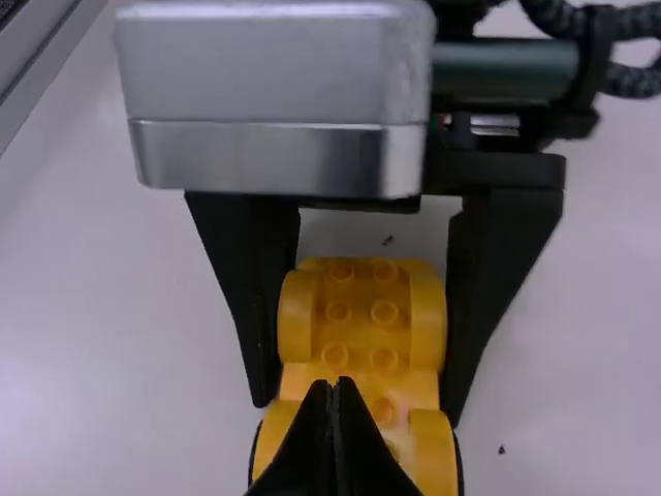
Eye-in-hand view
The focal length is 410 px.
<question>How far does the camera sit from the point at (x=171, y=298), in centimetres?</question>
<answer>Close to 18.0cm.</answer>
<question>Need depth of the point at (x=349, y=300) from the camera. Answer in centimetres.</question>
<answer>It's about 14.2cm away.</answer>
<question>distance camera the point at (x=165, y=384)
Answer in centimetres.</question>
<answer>It's 15.9cm away.</answer>
